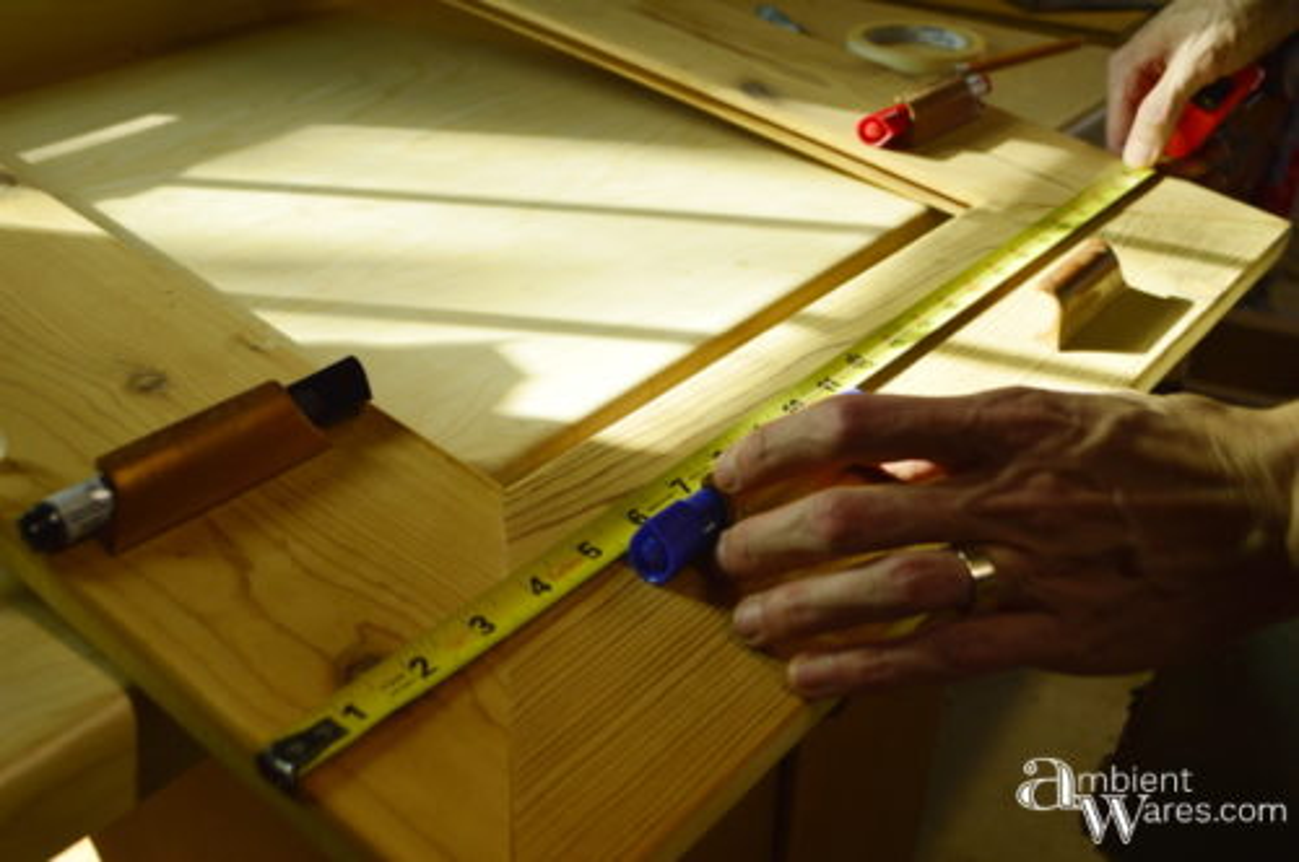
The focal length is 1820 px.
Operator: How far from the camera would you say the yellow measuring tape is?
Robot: 0.758 m
